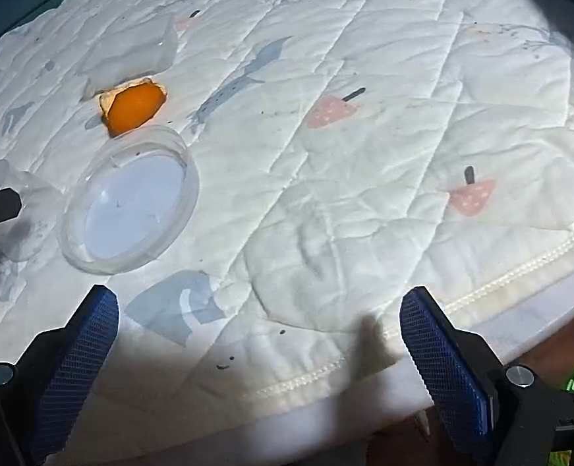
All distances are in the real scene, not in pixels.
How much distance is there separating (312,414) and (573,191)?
144mm

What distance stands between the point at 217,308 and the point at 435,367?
0.106 metres

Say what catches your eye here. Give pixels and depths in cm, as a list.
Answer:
- lid (131, 211): 22.4 cm

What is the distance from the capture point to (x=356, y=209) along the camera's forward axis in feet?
0.589

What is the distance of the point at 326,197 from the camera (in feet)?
0.617

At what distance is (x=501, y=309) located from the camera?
5.59 inches

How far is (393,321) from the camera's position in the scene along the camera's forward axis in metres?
0.146

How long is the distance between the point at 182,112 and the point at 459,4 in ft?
0.686

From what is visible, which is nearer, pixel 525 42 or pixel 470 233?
pixel 470 233

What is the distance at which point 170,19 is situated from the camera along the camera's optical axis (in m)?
0.349

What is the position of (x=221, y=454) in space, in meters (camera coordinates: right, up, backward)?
(-0.025, -0.092, -0.148)

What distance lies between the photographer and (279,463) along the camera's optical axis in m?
0.144

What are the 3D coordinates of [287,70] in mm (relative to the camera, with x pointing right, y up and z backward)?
(1, 104, -248)

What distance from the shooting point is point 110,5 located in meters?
0.440

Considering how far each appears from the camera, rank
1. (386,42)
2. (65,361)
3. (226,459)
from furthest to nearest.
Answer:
(386,42), (226,459), (65,361)

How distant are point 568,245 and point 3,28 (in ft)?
2.930

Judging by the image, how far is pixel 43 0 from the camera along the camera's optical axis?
0.572m

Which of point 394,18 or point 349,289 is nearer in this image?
point 349,289
